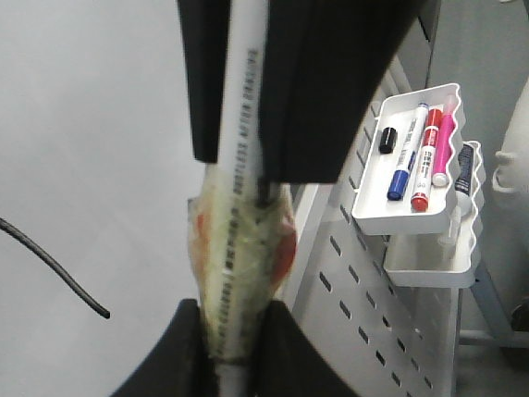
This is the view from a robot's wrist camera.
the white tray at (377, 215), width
Close to 97 millimeters.
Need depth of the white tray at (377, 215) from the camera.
It's roughly 448 millimeters from the lens.
